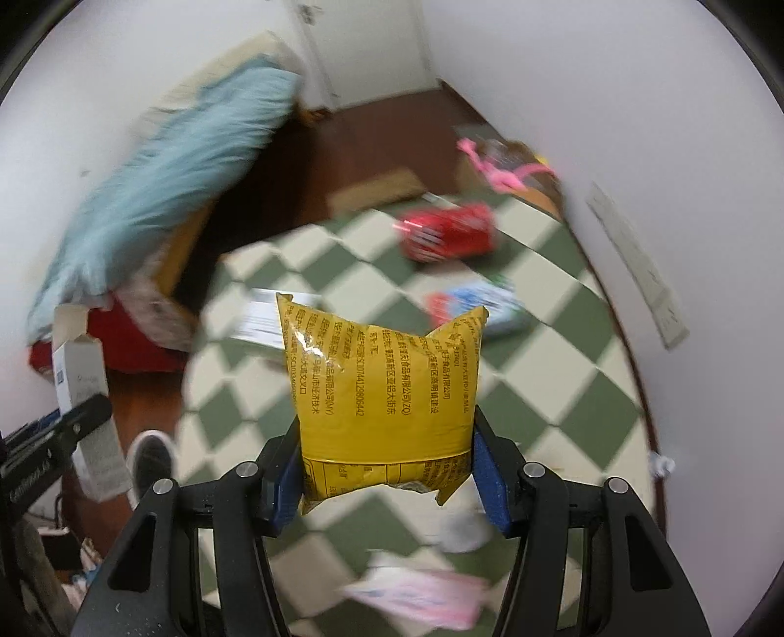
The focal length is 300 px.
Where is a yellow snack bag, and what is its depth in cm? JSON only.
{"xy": [385, 401], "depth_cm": 8.7}
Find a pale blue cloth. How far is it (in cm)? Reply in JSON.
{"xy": [205, 147], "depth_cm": 75.7}
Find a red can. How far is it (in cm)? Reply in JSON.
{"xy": [464, 231], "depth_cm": 30.8}
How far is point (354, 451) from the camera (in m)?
0.086
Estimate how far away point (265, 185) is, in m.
1.472
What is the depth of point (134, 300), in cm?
57.6
